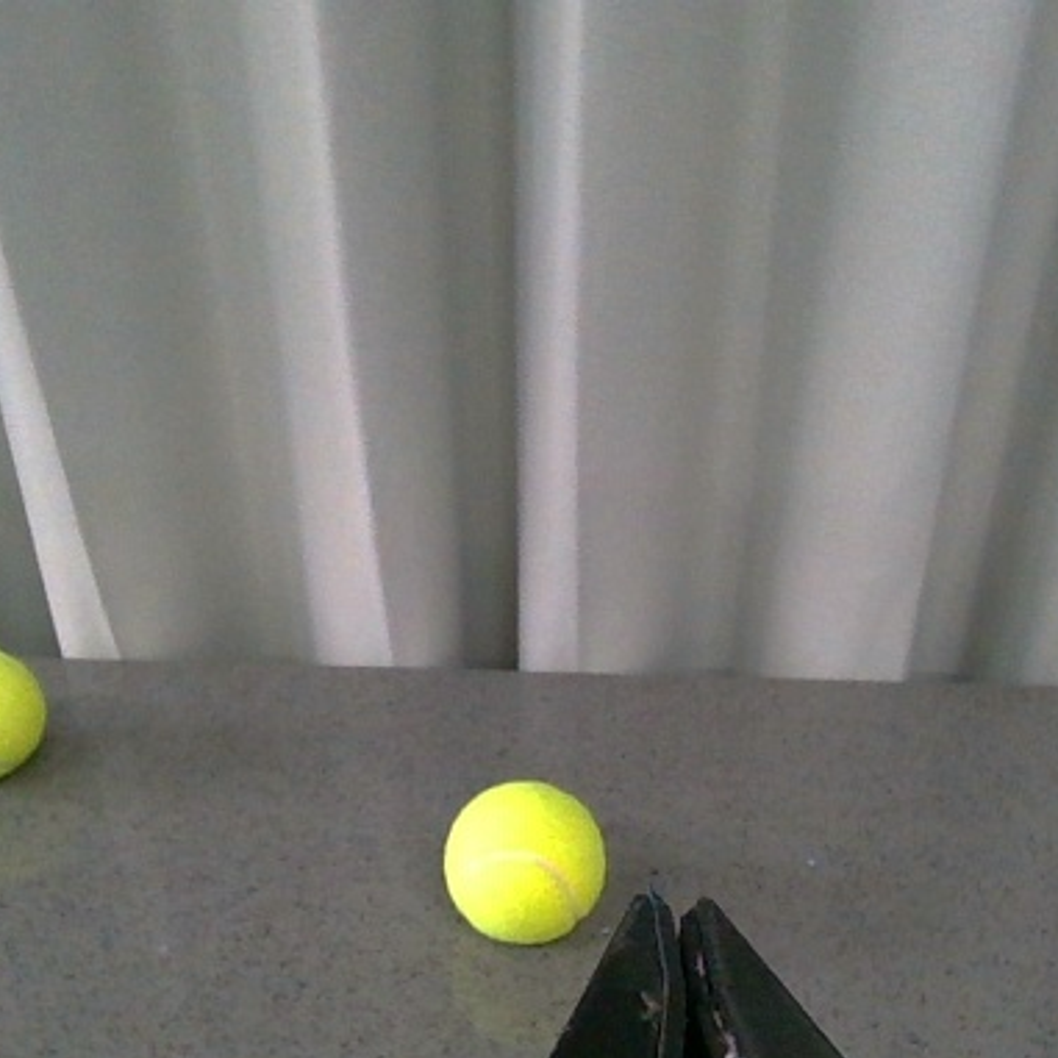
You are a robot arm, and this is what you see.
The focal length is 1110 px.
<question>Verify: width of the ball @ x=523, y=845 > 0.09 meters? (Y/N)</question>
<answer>N</answer>
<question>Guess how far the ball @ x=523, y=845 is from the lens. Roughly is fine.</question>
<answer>45 centimeters</answer>
